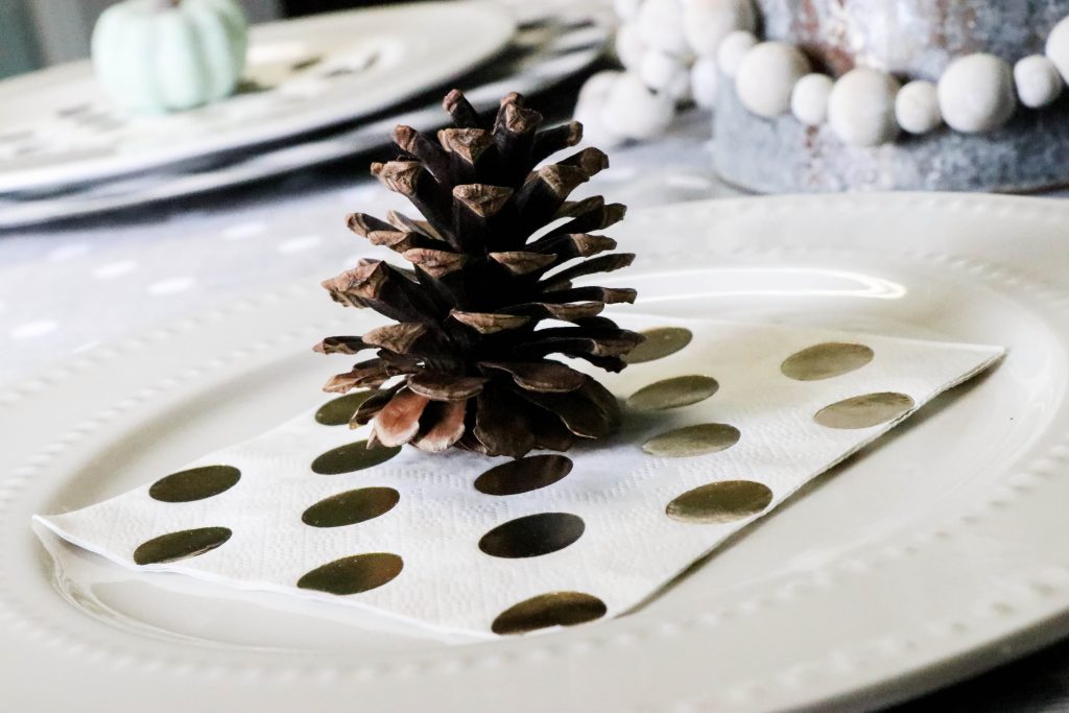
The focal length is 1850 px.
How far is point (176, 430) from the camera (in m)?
0.426
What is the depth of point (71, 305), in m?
0.545
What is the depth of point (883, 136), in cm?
49.5
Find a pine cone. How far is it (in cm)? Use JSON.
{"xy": [485, 292], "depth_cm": 38.3}
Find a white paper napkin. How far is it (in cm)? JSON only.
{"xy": [575, 497], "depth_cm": 35.9}
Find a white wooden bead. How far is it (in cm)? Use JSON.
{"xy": [863, 107], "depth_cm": 48.8}
